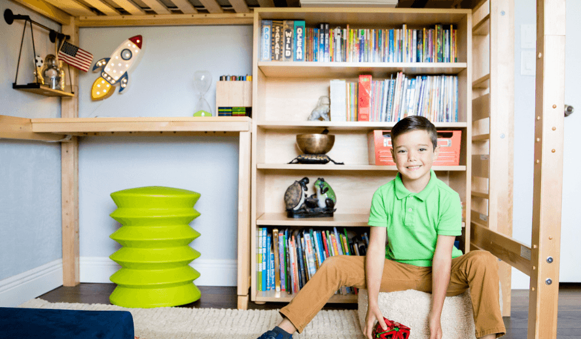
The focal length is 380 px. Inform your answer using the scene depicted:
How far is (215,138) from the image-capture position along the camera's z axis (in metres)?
2.36

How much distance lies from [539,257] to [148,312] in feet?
5.47

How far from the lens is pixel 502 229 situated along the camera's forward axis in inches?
76.1

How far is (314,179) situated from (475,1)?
1260 mm

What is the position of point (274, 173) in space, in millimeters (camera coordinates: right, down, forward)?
(-94, 24, 2336)

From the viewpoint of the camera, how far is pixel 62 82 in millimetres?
2187

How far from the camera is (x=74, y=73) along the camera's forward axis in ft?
7.77

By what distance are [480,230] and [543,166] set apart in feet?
2.11

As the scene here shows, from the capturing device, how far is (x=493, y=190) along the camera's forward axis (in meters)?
1.80

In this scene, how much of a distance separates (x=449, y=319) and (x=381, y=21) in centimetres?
152

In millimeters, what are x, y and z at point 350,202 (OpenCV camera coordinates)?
(361, 200, 2285)

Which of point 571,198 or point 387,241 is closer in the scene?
point 387,241

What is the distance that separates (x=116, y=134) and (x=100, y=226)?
575mm

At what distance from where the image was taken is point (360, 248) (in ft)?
6.67

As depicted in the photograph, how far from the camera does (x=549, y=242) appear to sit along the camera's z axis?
1204mm

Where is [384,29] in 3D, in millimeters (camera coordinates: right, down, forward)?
(533, -796, 2149)

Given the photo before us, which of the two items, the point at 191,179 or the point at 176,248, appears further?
the point at 191,179

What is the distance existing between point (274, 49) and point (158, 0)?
688 millimetres

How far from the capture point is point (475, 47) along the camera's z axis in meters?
2.03

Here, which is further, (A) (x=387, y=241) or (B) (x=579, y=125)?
(B) (x=579, y=125)

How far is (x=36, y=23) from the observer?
198 cm

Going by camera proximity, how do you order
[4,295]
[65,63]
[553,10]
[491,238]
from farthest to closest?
[65,63]
[4,295]
[491,238]
[553,10]

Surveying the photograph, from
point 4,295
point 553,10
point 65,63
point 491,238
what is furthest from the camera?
point 65,63
